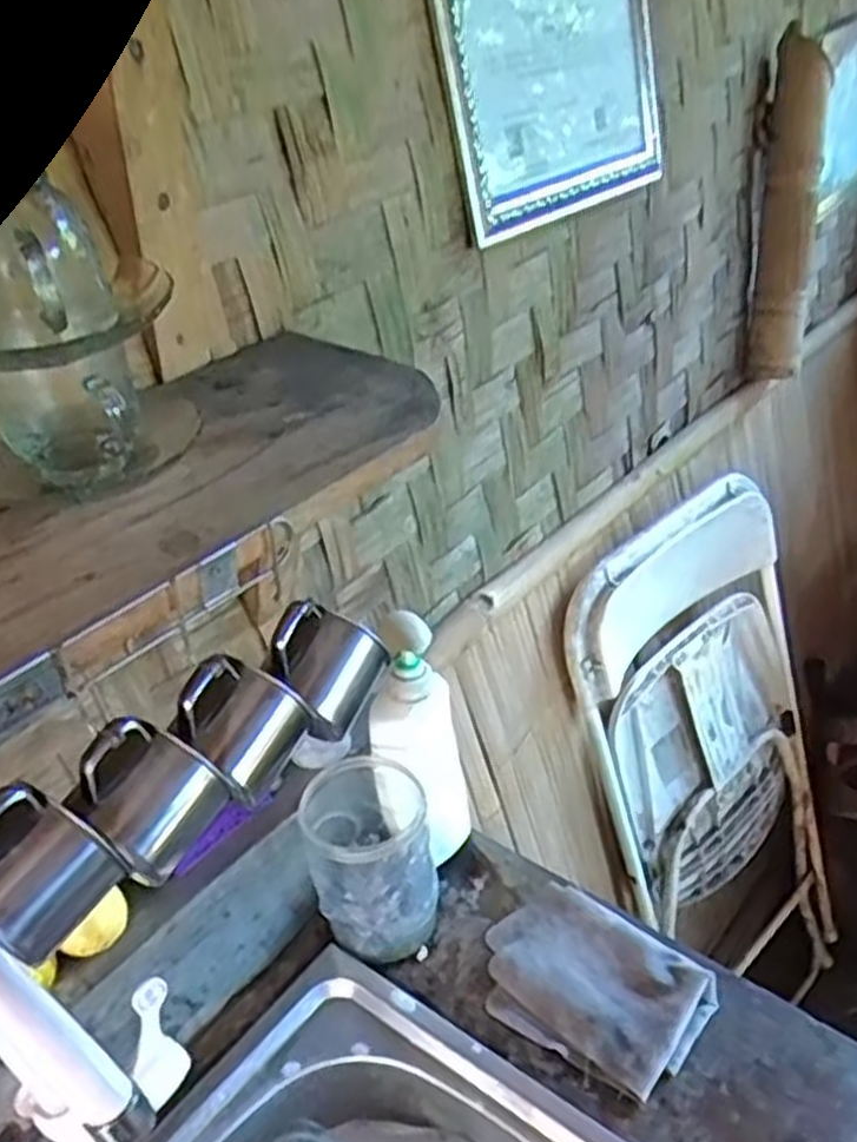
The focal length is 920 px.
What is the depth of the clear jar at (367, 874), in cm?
76.0
